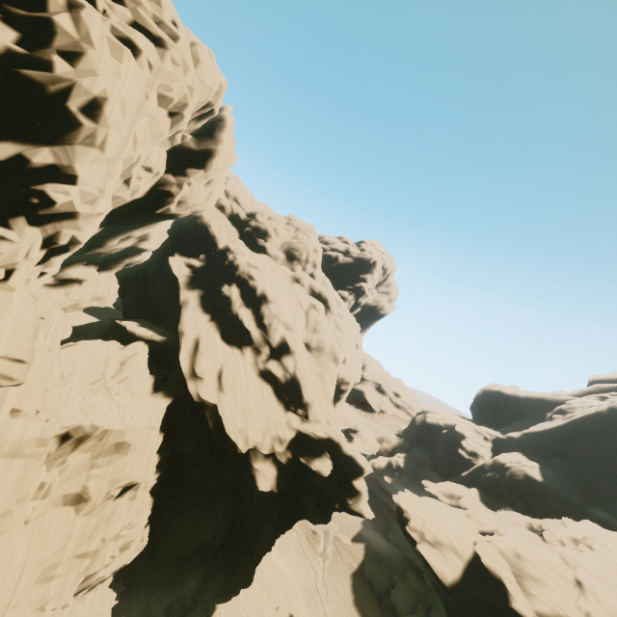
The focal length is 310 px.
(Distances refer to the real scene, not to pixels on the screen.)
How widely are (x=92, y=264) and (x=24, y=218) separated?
14.8 meters

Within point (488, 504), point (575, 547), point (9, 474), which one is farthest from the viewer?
point (488, 504)

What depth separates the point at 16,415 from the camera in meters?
14.1

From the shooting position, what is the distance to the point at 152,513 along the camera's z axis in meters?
22.0

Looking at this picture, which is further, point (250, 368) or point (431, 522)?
point (431, 522)

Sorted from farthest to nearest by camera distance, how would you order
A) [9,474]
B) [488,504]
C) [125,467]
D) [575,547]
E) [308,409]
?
[488,504] > [575,547] > [308,409] > [125,467] > [9,474]

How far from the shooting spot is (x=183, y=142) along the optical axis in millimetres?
20672

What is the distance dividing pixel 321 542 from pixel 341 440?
30339mm

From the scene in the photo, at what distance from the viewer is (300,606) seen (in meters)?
37.2

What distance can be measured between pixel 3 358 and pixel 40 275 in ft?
15.9

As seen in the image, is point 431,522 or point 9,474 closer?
point 9,474

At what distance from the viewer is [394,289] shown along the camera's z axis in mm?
71438

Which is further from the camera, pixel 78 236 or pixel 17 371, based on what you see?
pixel 78 236

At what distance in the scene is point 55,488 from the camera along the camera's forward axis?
1406 cm

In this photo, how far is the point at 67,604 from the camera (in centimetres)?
1659

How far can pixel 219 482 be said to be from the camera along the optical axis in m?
25.0

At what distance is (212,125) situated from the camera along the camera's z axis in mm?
22094

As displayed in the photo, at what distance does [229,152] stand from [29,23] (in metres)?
12.0

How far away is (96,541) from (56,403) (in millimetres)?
7947

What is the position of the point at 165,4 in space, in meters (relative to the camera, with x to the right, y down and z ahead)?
(-6.99, -14.84, 15.05)

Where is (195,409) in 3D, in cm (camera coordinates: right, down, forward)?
(-929, 826, 2530)

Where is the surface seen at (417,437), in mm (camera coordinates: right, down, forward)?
(25981, 30559, 73250)

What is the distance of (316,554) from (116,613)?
33.0 metres
